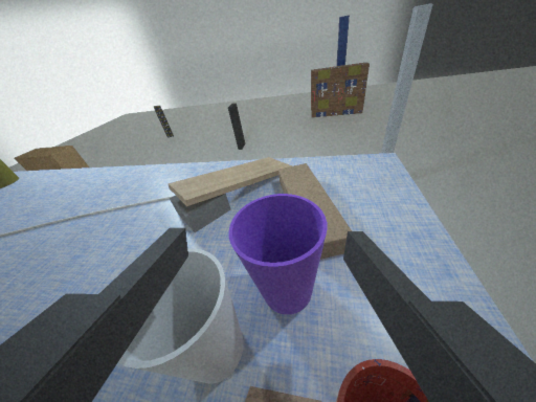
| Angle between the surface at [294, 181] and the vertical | 90 degrees |
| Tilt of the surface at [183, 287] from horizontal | 84 degrees |
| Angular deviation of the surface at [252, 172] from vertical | 76 degrees |
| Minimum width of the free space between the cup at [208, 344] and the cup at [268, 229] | 14 millimetres |
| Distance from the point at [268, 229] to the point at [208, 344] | 117 millimetres |
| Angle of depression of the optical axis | 39 degrees |
